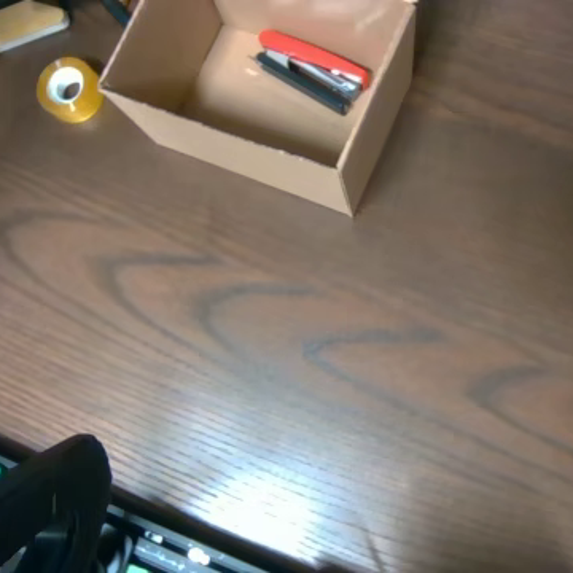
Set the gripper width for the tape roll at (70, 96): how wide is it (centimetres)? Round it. Close to 6 cm.
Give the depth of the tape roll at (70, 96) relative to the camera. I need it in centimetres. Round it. That's 48 cm.
